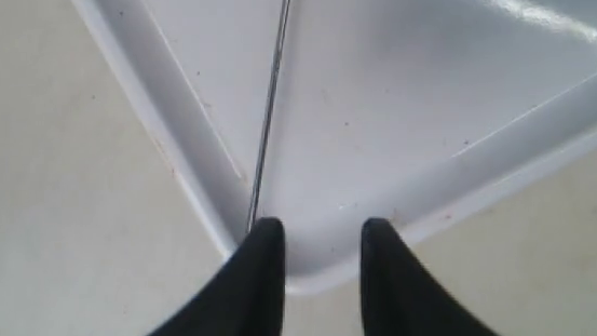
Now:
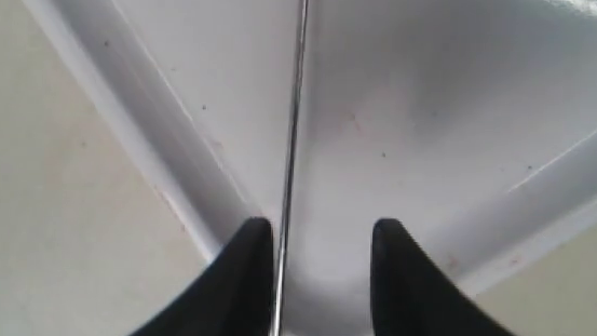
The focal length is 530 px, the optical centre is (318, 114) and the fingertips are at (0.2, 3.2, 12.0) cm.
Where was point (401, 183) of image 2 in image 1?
[359, 149]
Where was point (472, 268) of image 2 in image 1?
[412, 220]
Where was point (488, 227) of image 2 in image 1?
[428, 188]
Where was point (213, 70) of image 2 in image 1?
[209, 43]
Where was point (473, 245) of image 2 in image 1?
[415, 202]
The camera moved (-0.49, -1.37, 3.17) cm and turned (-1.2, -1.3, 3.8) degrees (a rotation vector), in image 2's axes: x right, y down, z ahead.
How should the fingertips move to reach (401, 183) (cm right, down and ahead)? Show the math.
In image 1: (359, 149)
Lens distortion: small
Without the rotation = (359, 149) rotated by (1.2, 1.3, -3.8) degrees = (373, 135)
Parallax in y = 135 - 183 = -48 px
Pixels from centre = 135 - 114 = 21 px
Depth = (focal length * move down - pixels from centre * move ahead) / parallax = (530 * (-1.37) - 21 * 3.17) / (-48) = (-726.1 - 66.57) / (-48) = -792.67 / (-48) = 16.5 cm
Right of the camera = (x - centre x) * depth / focal length = (401 - 318) * 16.5 / 530 = 2.6 cm
Down from the camera = (y - centre y) * depth / focal length = (183 - 114) * 16.5 / 530 = 2.1 cm
From the fingertips = (right, down, depth) - fingertips = (2.6, 2.1, 16.5) - (0.2, 3.2, 12.0) = (2.4, -1.1, 4.5) cm
If I closed now, would that point be between the fingertips? no
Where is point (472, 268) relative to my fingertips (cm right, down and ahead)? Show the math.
In image 1: (412, 220)
Lens distortion: small
Without the rotation = (412, 220) rotated by (1.2, 1.3, -3.8) degrees = (431, 202)
Parallax in y = 202 - 268 = -66 px
Pixels from centre = 202 - 114 = 88 px
Depth = (focal length * move down - pixels from centre * move ahead) / parallax = (530 * (-1.37) - 88 * 3.17) / (-66) = (-726.1 - 278.96) / (-66) = -1005.06 / (-66) = 15.2 cm
Right of the camera = (x - centre x) * depth / focal length = (472 - 318) * 15.2 / 530 = 4.4 cm
Down from the camera = (y - centre y) * depth / focal length = (268 - 114) * 15.2 / 530 = 4.4 cm
From the fingertips = (right, down, depth) - fingertips = (4.4, 4.4, 15.2) - (0.2, 3.2, 12.0) = (4.2, 1.2, 3.2) cm
If I closed now, would that point be between the fingertips? no
